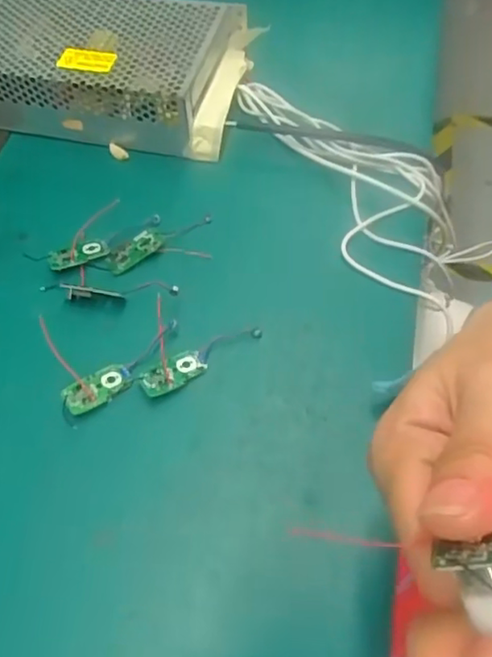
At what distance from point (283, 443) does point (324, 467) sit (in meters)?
0.024

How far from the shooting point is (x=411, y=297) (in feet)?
1.188

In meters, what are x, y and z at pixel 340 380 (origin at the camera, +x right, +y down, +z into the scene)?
(0.050, 0.028, 0.337)

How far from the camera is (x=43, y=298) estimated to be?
1.206ft

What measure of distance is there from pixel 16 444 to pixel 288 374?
14.9 cm

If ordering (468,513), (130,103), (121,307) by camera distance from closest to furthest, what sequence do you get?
(468,513), (121,307), (130,103)

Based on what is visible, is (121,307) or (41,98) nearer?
(121,307)

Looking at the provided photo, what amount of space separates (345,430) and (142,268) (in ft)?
0.515

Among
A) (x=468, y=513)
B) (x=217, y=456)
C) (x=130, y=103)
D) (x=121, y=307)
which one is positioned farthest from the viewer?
(x=130, y=103)

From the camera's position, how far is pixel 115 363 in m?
0.344

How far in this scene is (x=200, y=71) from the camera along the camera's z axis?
410 mm

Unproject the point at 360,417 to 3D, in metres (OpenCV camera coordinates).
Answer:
(0.059, 0.046, 0.324)

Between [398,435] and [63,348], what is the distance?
225mm

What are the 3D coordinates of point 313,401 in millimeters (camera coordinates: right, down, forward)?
(35, 38, 328)

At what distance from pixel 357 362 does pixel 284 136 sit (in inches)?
6.71

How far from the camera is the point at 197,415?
326 millimetres

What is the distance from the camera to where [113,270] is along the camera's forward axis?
1.240 feet

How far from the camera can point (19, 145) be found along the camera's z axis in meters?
0.444

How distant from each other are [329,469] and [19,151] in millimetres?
317

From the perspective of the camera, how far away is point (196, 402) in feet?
1.080

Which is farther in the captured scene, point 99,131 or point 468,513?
point 99,131

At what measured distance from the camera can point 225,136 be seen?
42.1 centimetres

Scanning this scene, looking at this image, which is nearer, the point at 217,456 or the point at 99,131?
the point at 217,456
